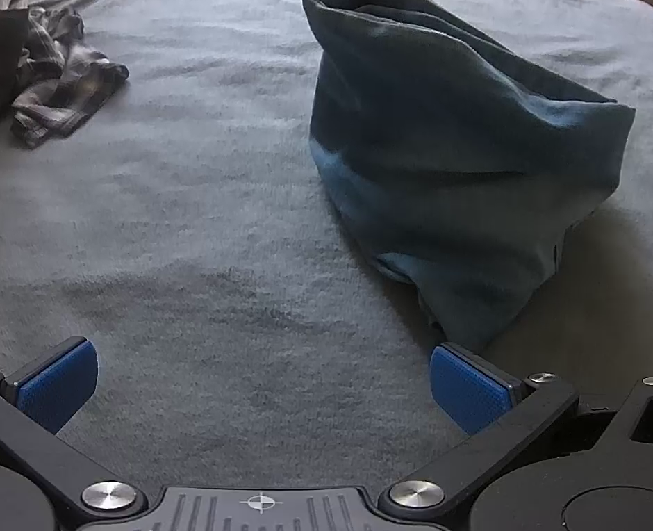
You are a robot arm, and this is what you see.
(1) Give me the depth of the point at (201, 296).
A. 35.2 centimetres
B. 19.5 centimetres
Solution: A
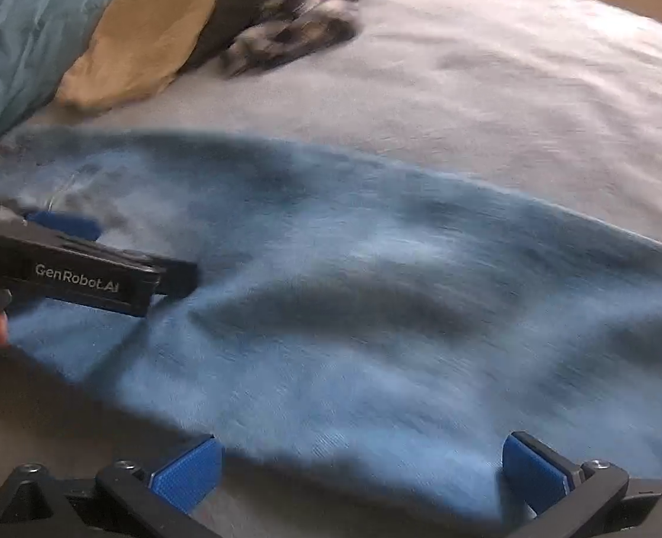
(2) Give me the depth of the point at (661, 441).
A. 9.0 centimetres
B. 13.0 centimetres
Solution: B
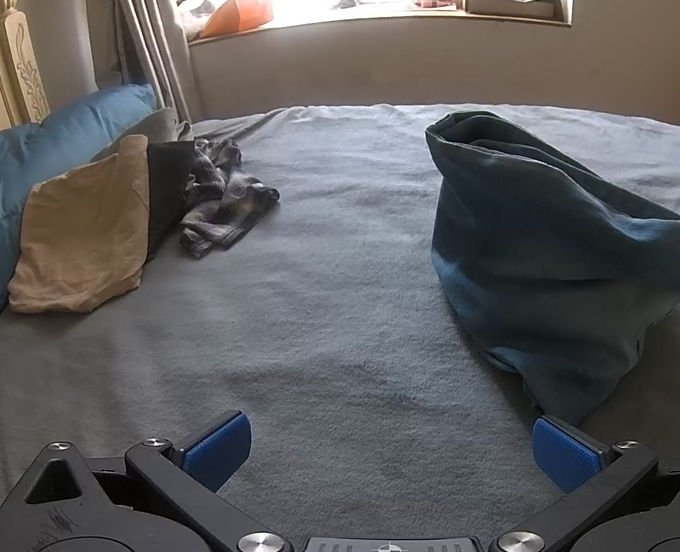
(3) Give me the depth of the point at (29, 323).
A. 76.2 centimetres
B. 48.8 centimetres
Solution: B
